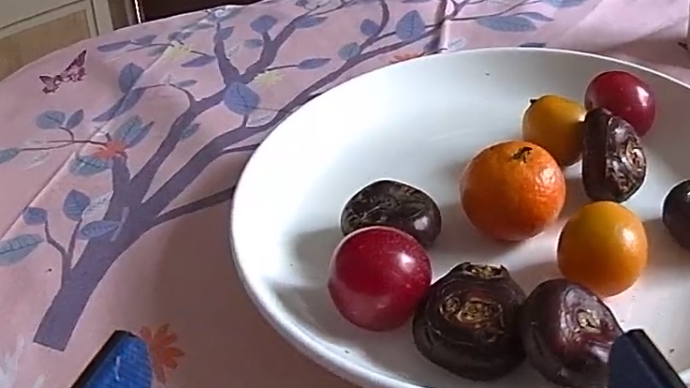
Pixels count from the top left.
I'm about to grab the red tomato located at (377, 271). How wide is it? The real width of the red tomato located at (377, 271) is roughly 35 mm.
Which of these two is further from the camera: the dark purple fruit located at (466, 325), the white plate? Comparing the dark purple fruit located at (466, 325) with the white plate, the object at greater depth is the white plate.
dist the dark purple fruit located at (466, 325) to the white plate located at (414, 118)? The segment joining the dark purple fruit located at (466, 325) and the white plate located at (414, 118) has a length of 170 mm.
